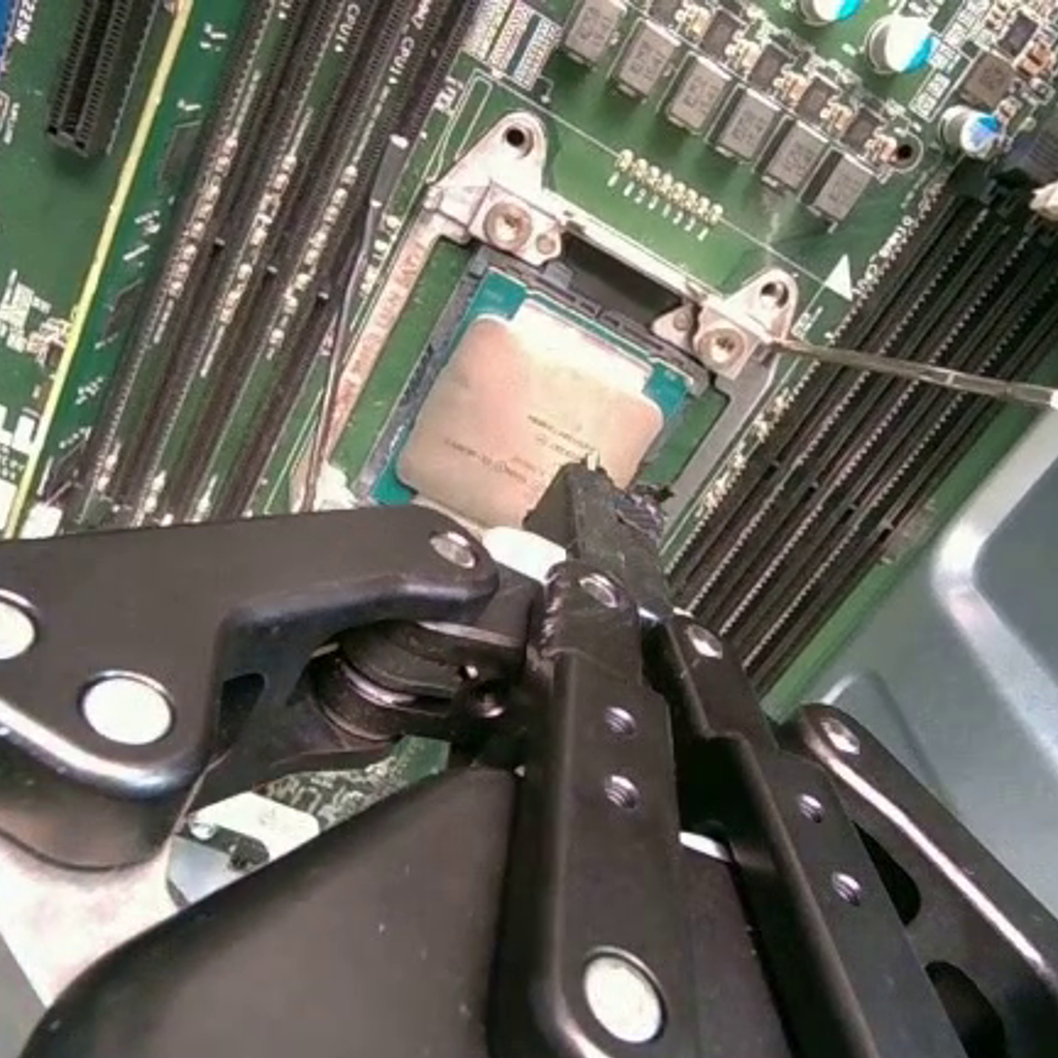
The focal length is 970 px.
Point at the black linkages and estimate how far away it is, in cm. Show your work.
Pixel: (603, 809)
Edge pixels: (508, 852), (677, 852)
Size in pixels = 677 - 508 = 169 px
Real size ~ 1.4 cm
Distance = focal length * real size / size in pixels = 970 * 1.4 / 169 = 8.0 cm
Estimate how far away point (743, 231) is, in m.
0.179
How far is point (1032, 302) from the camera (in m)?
0.184
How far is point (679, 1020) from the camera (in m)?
0.062
